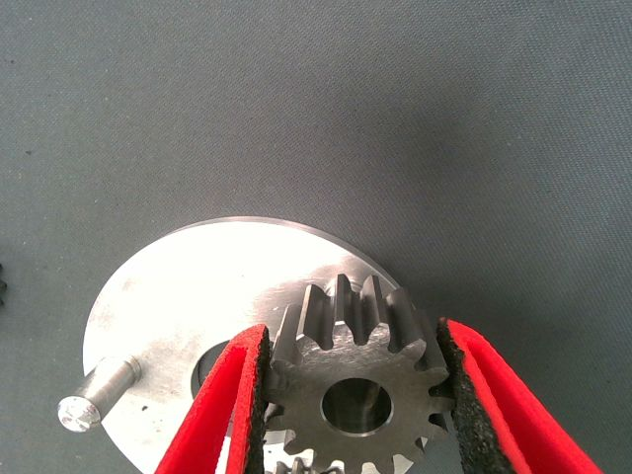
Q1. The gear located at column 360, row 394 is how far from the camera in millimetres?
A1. 89

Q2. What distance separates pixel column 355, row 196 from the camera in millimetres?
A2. 124

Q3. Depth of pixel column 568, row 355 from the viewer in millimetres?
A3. 136

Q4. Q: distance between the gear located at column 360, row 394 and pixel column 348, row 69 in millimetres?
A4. 90

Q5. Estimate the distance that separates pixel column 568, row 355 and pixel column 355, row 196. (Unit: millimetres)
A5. 97

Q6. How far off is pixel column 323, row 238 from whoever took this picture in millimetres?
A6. 121

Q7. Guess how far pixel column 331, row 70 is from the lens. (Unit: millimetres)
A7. 113

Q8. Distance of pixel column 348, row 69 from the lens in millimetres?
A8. 112

